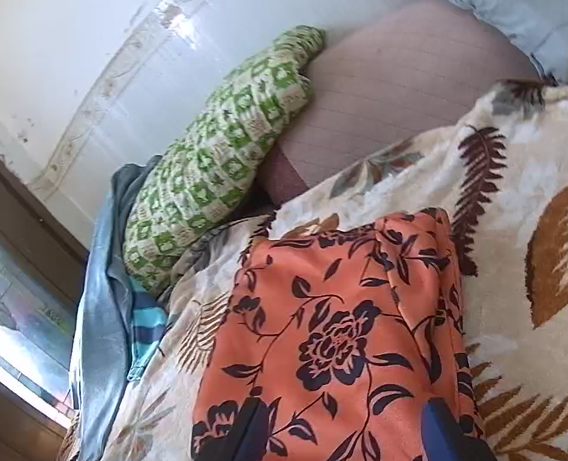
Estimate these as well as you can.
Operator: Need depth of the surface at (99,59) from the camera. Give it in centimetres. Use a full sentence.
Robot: The z-distance from the camera to the surface at (99,59) is 94 cm.
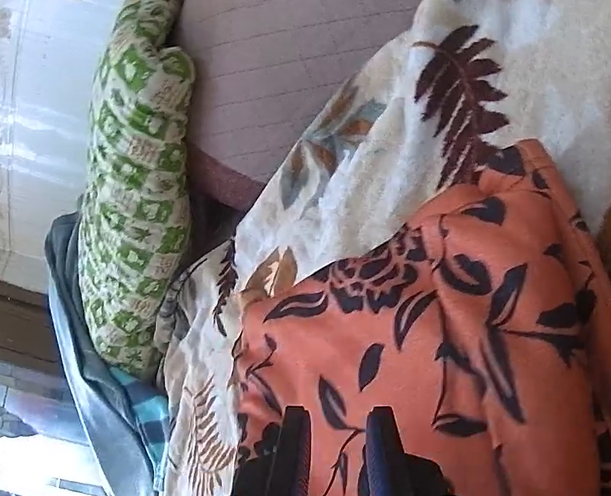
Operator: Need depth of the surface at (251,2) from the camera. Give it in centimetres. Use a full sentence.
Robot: The z-distance from the camera to the surface at (251,2) is 41 cm.
